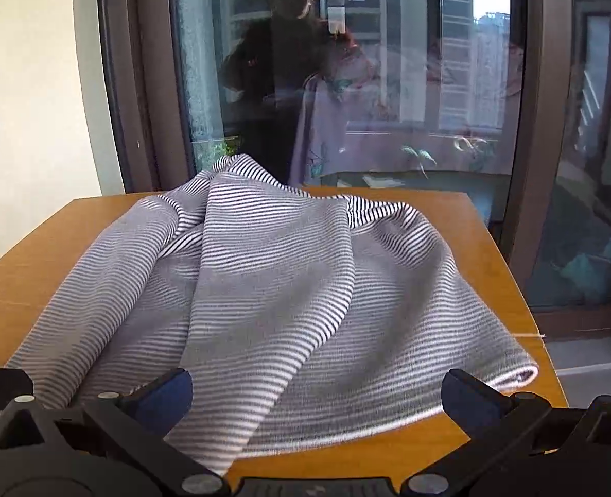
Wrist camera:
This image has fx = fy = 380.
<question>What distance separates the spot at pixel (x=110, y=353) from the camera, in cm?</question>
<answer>Its depth is about 22.3 cm.</answer>
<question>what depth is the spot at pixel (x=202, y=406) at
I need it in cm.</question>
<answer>The camera is 17.0 cm from the spot at pixel (x=202, y=406).</answer>
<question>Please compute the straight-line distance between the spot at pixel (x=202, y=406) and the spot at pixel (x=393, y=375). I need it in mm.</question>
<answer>They're about 103 mm apart.</answer>
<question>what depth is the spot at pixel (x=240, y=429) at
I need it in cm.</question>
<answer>Close to 16.2 cm.</answer>
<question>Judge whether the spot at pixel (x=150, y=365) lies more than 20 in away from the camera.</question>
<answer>no</answer>
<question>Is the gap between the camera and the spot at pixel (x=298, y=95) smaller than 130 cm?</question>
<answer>yes</answer>
